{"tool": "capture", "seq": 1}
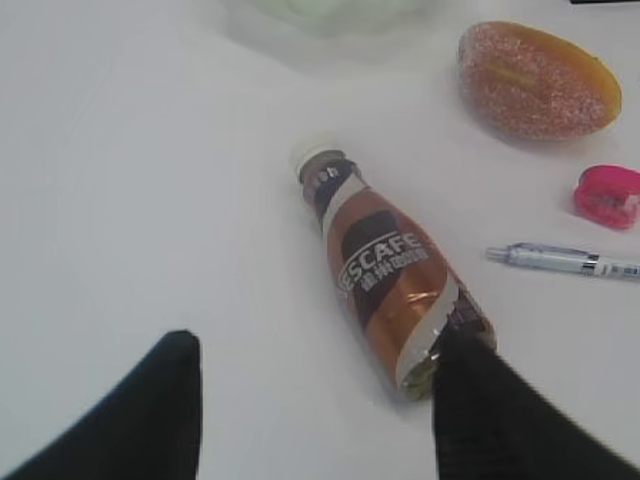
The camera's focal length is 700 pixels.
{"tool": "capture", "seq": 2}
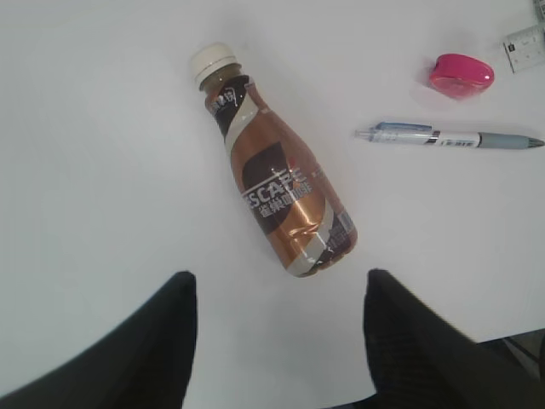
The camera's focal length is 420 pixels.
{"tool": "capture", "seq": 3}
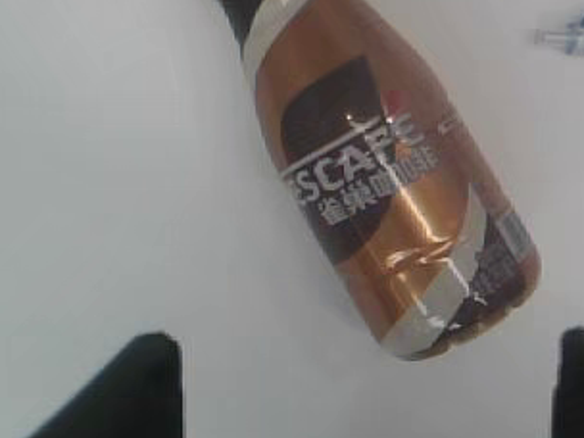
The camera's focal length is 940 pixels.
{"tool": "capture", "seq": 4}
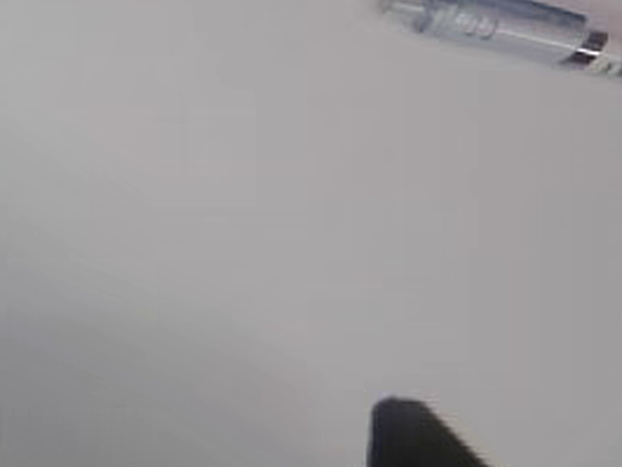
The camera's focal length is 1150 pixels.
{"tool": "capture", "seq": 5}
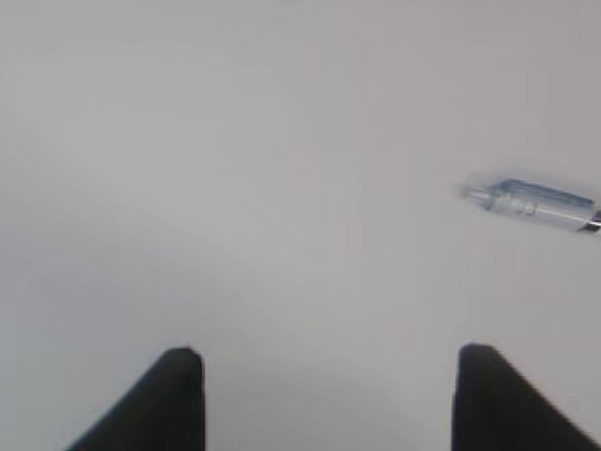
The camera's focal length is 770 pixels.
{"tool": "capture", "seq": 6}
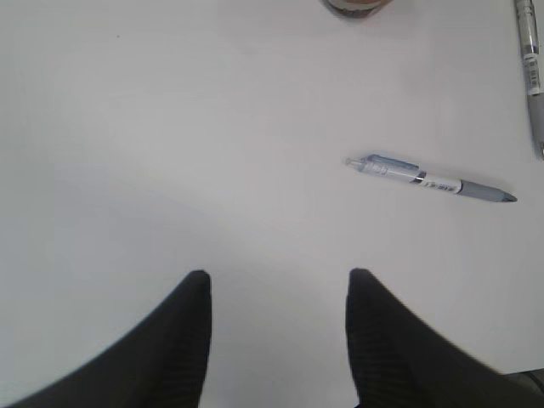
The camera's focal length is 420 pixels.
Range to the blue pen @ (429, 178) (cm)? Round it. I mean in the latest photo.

About 31 cm.

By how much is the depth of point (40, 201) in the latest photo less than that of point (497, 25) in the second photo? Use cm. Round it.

7 cm.

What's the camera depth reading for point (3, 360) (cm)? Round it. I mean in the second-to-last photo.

About 28 cm.

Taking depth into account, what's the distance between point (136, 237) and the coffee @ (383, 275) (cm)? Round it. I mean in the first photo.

About 16 cm.

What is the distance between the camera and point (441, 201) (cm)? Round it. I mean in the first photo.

About 45 cm.

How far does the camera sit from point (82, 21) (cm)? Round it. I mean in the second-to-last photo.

About 28 cm.

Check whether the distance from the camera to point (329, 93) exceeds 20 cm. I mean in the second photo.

Yes.

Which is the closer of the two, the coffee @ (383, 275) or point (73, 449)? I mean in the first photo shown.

Point (73, 449).

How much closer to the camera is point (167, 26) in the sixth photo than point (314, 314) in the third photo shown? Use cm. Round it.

5 cm.

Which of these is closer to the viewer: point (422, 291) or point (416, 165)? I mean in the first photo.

Point (422, 291).

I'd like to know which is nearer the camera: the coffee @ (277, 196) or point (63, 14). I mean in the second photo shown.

The coffee @ (277, 196).

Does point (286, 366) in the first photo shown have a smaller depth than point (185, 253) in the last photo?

No.

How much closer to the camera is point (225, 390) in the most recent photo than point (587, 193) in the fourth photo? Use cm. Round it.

5 cm.

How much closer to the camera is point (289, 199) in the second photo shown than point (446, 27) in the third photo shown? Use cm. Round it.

5 cm.

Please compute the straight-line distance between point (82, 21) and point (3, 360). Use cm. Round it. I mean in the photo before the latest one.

About 12 cm.

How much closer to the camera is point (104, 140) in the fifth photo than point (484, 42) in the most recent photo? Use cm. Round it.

5 cm.

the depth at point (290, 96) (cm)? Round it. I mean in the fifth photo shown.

About 30 cm.

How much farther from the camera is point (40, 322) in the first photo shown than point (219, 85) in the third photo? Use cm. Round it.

8 cm.

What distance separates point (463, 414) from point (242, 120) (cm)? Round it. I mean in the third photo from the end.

About 11 cm.

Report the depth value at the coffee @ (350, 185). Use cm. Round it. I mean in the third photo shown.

About 27 cm.

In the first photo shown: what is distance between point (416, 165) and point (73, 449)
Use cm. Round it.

About 40 cm.

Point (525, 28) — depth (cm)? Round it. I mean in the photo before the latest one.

About 32 cm.

